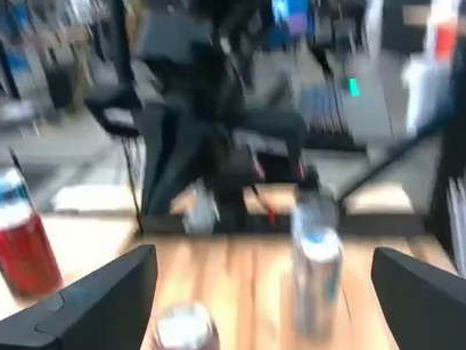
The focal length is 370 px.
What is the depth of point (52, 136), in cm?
379.8
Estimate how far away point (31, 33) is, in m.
4.162
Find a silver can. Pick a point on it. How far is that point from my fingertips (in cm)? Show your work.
Where the fingertips would meet: at (266, 261), depth ≈ 11.0 cm
Silver can: at (318, 246), depth ≈ 42.5 cm
Ahead = object depth - fingertip depth = 42.5 - 11.0 = 31.5 cm
Right of the fingertips ≈ 8.9 cm
Down from the fingertips ≈ 3.8 cm
Distance = sqrt(ahead^2 + right^2 + down^2) = sqrt(31.5^2 + 8.9^2 + 3.8^2) = 33.0 cm
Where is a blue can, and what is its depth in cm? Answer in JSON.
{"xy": [5, 187], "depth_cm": 49.9}
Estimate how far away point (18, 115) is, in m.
4.033
